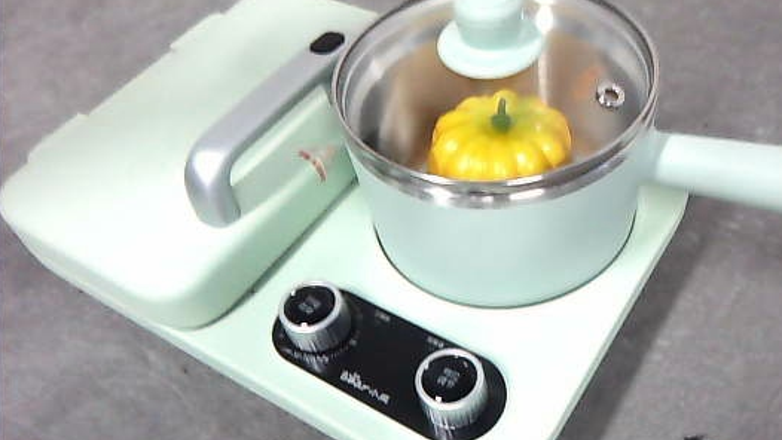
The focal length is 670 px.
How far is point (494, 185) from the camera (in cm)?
28.0
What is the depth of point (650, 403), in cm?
37.8
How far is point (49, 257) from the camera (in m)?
0.388
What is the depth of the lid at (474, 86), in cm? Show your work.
True span ≈ 15.5 cm
Edge pixels: (335, 86), (654, 86)
Apparent span = 654 − 335 = 319 px
Depth = focal length × true span ÷ apparent span = 670 × 15.5 ÷ 319 = 32.6 cm
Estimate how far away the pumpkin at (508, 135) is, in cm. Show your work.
True span ≈ 7.7 cm
Edge pixels: (431, 135), (571, 135)
Apparent span = 571 − 431 = 140 px
Depth = focal length × true span ÷ apparent span = 670 × 7.7 ÷ 140 = 36.9 cm
